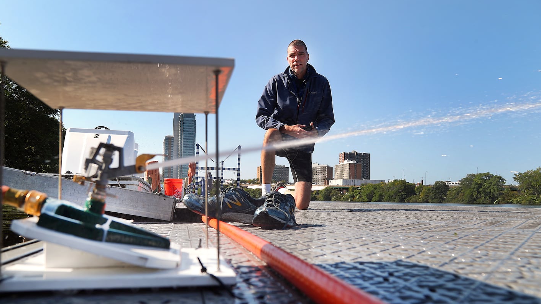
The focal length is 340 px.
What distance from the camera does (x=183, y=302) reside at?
1116 mm

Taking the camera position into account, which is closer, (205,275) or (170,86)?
(205,275)

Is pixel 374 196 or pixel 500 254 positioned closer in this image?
pixel 500 254

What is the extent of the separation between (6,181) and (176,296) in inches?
231

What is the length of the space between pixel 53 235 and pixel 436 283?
1444 millimetres

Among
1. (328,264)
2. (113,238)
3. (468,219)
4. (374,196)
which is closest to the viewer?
(113,238)

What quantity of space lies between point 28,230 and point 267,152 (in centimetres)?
370

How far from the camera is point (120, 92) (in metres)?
1.85

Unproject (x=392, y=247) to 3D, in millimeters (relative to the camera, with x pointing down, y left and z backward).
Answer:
(611, -779, -2161)

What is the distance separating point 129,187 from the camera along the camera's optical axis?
717cm

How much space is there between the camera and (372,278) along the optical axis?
1386 millimetres

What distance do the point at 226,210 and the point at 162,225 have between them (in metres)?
0.74

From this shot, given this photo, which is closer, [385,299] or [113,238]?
[385,299]

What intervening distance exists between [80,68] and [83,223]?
0.67 m

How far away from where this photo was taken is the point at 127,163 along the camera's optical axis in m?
8.18

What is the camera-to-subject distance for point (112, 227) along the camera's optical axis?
1.45 metres

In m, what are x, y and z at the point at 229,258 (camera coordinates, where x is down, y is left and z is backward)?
(0.59, 0.22, -1.87)

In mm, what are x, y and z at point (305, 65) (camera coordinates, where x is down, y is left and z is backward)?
(-1222, -486, -4764)

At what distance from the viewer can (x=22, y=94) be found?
23321 mm

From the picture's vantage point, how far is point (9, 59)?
51.2 inches

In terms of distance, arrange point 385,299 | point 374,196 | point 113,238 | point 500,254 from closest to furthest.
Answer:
point 385,299 < point 113,238 < point 500,254 < point 374,196

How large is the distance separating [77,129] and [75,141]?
41 cm

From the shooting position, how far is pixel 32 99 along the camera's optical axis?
2340cm
